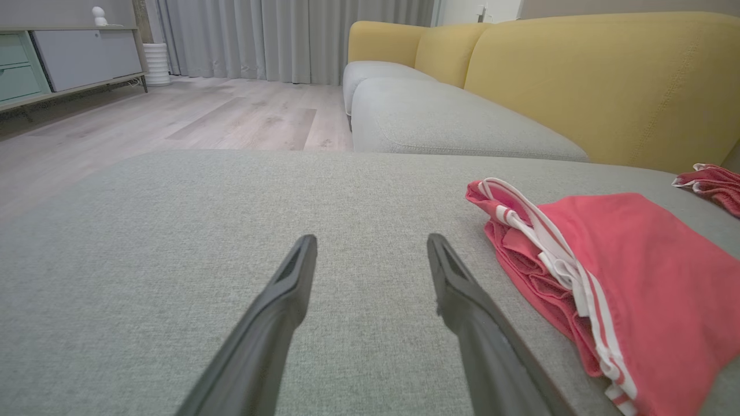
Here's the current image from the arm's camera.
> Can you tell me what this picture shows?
Two gripper fingers reach over a grey upholstered seat with folded red fabric on its right side, with a yellow sofa back, a wooden floor, a cabinet and grey curtains beyond.
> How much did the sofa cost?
I can't tell the sofa's price from a photo.
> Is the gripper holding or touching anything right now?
No, its fingers are open and there is nothing between them.
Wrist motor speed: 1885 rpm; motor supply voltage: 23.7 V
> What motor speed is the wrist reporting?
1885 rpm
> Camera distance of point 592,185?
The depth is 37.4 cm.
